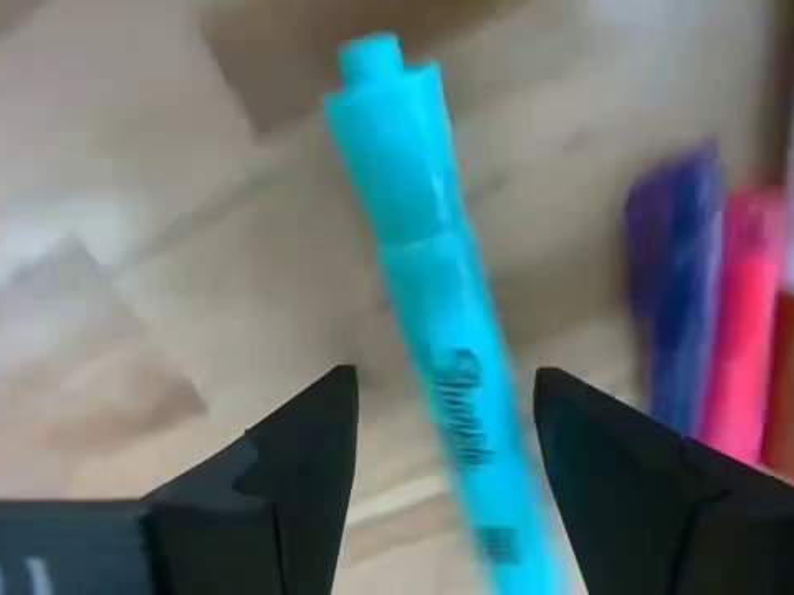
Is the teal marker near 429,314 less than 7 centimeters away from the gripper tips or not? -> yes
